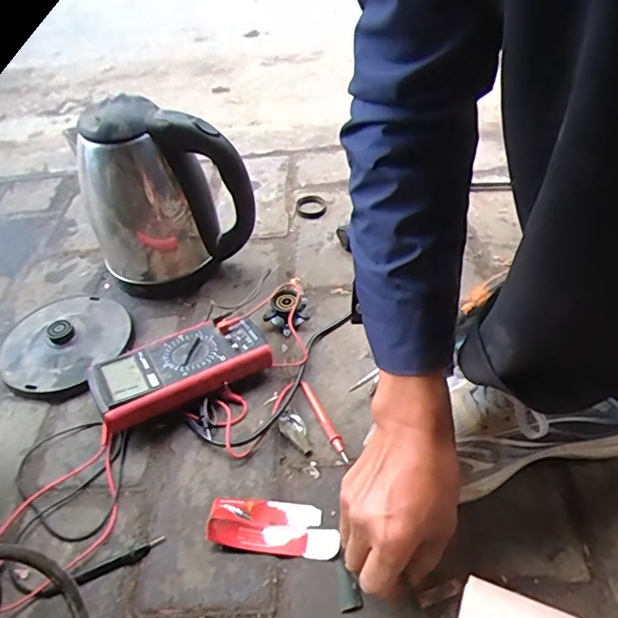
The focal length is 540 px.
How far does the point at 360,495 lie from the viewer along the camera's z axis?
0.398m

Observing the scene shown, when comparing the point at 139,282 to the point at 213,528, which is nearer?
the point at 213,528

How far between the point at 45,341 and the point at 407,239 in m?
0.481

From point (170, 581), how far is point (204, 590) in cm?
3.2

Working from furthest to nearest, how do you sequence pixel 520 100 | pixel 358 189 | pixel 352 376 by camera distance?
pixel 352 376 → pixel 358 189 → pixel 520 100

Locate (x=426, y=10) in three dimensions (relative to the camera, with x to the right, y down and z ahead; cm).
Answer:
(6.3, -15.9, 28.8)

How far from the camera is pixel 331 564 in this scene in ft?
1.464

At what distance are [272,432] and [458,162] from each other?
0.312m

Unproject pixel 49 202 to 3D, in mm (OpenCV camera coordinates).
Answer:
(-476, -195, 986)

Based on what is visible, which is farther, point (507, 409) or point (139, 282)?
point (139, 282)

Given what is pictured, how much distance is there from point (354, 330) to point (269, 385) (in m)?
0.123

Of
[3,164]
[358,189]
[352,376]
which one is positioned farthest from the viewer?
[3,164]

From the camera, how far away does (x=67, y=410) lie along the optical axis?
23.52 inches

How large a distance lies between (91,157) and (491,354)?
49.4cm

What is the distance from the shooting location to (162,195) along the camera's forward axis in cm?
67.5

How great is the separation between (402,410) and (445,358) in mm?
52

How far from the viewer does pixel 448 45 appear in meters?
0.298

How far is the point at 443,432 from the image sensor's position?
39.3 centimetres

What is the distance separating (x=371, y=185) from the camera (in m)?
0.371

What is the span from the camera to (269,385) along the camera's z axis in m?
0.587

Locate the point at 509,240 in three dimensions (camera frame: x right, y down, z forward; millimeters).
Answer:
(271, -93, 728)

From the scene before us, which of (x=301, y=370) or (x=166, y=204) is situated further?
(x=166, y=204)

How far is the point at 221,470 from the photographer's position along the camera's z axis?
51.9 centimetres
